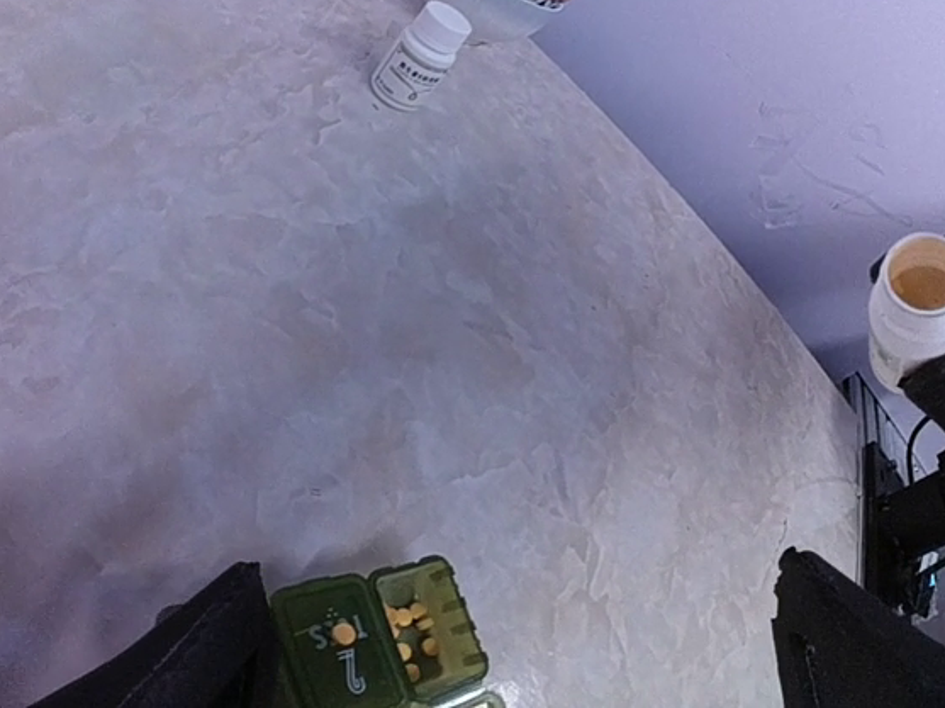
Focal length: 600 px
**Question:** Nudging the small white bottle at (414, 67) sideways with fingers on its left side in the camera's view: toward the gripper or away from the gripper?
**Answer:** toward the gripper

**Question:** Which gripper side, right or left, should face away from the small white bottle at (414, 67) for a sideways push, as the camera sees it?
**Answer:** right

